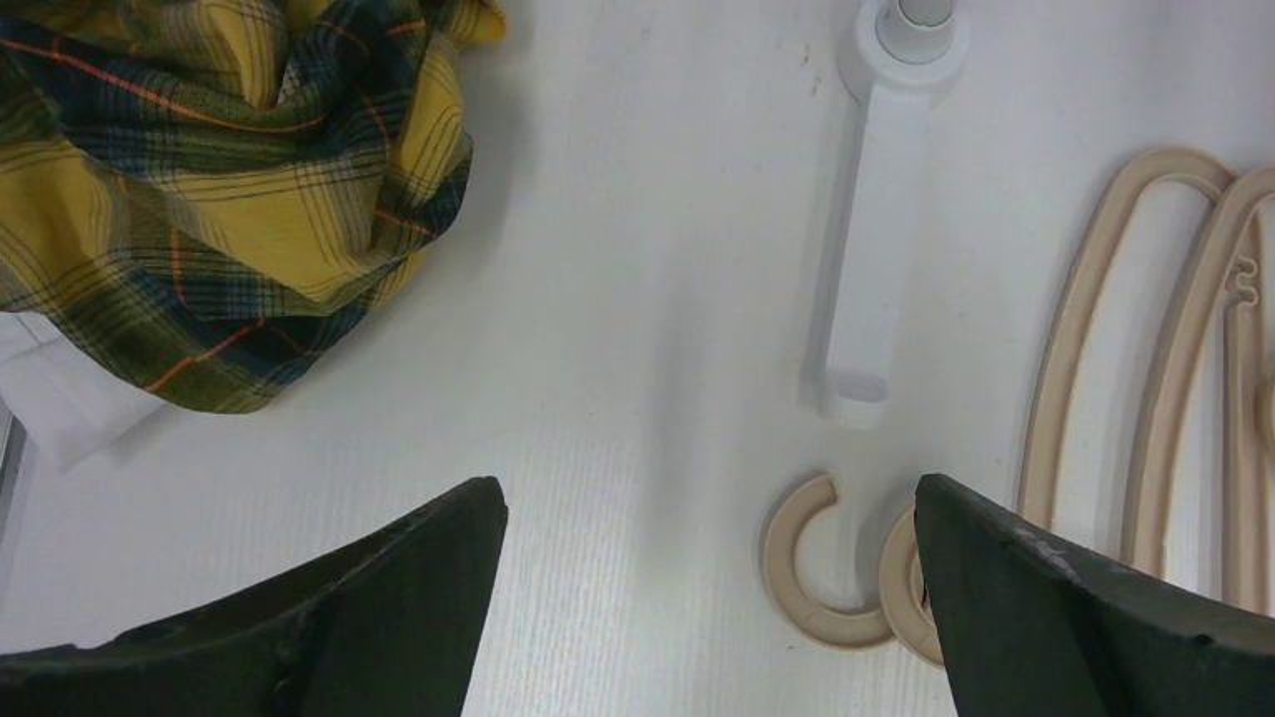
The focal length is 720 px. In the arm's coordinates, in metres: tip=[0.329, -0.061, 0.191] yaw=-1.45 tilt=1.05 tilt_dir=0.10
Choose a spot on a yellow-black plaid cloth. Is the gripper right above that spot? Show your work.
Yellow-black plaid cloth: at (237, 145)
Where the gripper would land: (702, 507)
Error right in the picture ≈ -0.155 m
Error up in the picture ≈ 0.118 m
Picture right, in the arm's axes = (cos(yaw), sin(yaw)) = (cos(-1.45), sin(-1.45)) = (0.121, -0.993)
Picture up, in the arm's axes = (-sin(yaw), cos(yaw)) = (0.993, 0.121)
Move = error right * picture right + error up * picture up = -0.155 * (0.121, -0.993) + 0.118 * (0.993, 0.121) = (0.098, 0.168) m
Goal = tip + move = (0.329, -0.061) + (0.098, 0.168) = (0.427, 0.107) m
Length of the move = sqrt(0.098^2 + 0.168^2) = 0.194 m
Lined up (within 0.02 m)? 0.194 >= 0.02, so no
